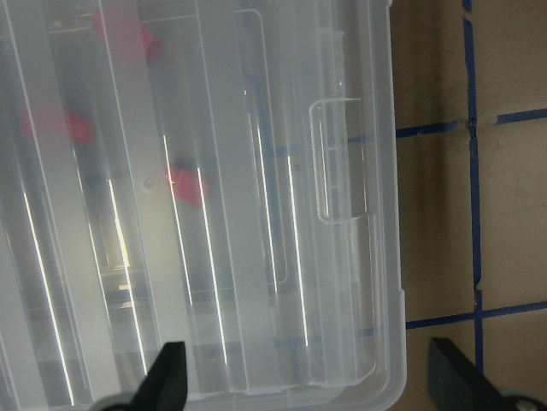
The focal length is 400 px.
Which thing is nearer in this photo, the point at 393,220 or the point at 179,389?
the point at 179,389

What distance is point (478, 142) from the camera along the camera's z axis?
45.5cm

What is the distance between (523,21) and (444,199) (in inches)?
8.27

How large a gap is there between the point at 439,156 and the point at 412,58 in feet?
0.374

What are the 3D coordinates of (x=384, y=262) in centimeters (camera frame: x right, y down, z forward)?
(7.5, 4.2, 28.1)

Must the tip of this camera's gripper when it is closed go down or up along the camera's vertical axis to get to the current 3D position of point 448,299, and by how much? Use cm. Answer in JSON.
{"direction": "down", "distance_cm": 6.0}

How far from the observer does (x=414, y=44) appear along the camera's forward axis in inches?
16.98

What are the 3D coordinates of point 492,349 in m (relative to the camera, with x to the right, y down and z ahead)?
(0.277, 0.190, 0.509)

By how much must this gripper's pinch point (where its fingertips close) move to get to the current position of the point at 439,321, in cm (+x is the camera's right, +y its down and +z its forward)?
(19.3, 9.0, 33.9)

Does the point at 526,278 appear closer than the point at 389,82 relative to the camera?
No

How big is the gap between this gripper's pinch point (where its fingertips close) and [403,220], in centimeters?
34.3

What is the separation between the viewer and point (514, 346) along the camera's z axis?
1.669 feet

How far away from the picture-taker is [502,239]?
47.9 cm

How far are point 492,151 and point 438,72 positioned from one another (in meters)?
0.112

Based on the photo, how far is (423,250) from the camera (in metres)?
0.479

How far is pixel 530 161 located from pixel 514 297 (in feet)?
0.560

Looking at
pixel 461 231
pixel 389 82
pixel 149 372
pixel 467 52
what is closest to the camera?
pixel 149 372

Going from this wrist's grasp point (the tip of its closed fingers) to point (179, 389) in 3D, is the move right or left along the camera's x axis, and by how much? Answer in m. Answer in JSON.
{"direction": "left", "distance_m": 0.045}

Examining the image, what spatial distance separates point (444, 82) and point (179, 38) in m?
0.288

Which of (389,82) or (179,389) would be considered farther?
(389,82)

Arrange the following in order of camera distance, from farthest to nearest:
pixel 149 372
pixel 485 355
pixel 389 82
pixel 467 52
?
1. pixel 485 355
2. pixel 467 52
3. pixel 389 82
4. pixel 149 372

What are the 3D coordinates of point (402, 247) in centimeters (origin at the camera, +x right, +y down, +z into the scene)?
(15.1, 5.4, 47.9)

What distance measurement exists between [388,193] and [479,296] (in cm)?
30.7

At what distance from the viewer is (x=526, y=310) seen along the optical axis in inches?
19.65

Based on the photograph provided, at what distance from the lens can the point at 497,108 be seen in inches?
17.63

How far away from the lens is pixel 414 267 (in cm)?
48.3

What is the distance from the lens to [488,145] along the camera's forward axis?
1.496 ft
